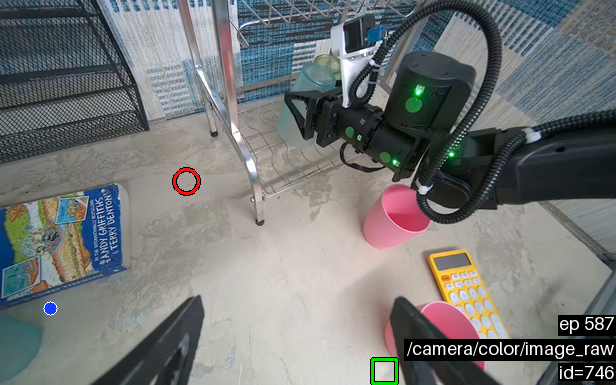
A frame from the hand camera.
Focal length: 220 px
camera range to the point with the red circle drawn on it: 42 centimetres
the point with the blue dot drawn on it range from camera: 29 centimetres
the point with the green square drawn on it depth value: 31 centimetres
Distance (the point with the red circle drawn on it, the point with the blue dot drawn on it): 24 centimetres
